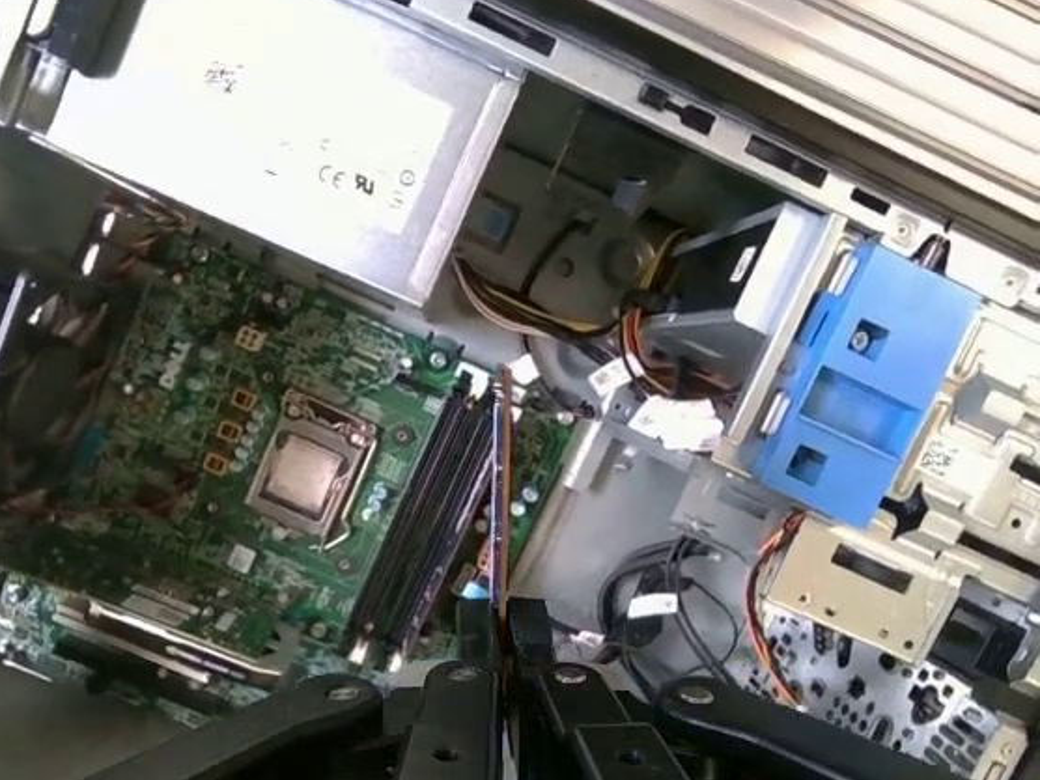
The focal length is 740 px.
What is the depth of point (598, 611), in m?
0.407
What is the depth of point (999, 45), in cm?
34.8
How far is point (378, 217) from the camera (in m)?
0.232
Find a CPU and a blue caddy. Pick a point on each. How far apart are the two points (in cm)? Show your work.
CPU: pixel (303, 474), depth ~ 38.0 cm
Blue caddy: pixel (863, 374), depth ~ 22.8 cm
Gap in the image plane ~ 20.7 cm
Depth gap = 38.0 - 22.8 = 15.2 cm
Distance = sqrt(gap in the image plane**2 + depth gap**2) = sqrt(20.7**2 + 15.2**2) = 25.7 cm
